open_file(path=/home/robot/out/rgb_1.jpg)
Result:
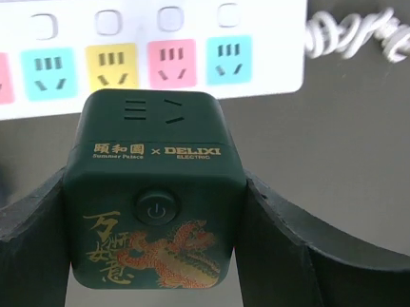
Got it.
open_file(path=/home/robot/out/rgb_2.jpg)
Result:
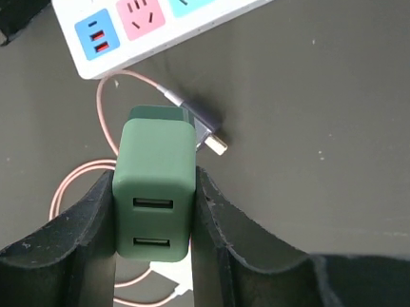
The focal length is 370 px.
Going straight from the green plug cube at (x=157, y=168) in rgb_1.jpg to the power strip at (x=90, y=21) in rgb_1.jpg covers 162 millimeters.
